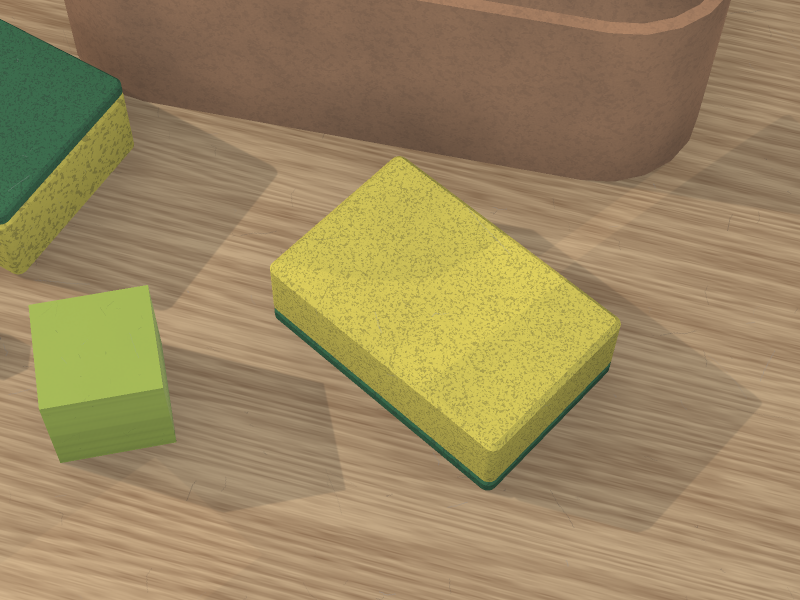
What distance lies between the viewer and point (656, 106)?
22.51 inches

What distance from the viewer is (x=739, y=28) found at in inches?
25.54

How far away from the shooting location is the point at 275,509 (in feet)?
1.753

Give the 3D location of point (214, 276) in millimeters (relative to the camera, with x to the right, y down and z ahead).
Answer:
(-69, -9, 583)

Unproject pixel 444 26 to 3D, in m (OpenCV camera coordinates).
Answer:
(0.016, -0.096, 0.549)

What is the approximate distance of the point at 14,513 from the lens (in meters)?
0.532

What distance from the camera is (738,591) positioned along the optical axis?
521 mm

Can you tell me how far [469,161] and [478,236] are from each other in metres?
0.067

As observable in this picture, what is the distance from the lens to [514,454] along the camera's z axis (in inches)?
20.90

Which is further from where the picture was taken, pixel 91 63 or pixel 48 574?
pixel 91 63

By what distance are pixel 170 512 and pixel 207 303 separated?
0.084 meters

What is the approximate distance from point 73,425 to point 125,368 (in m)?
0.027

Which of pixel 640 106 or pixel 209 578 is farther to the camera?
pixel 640 106

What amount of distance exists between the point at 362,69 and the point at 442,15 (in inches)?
1.84

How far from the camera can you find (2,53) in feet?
1.920

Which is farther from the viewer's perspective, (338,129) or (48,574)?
(338,129)

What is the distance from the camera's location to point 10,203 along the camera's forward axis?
55.0 centimetres
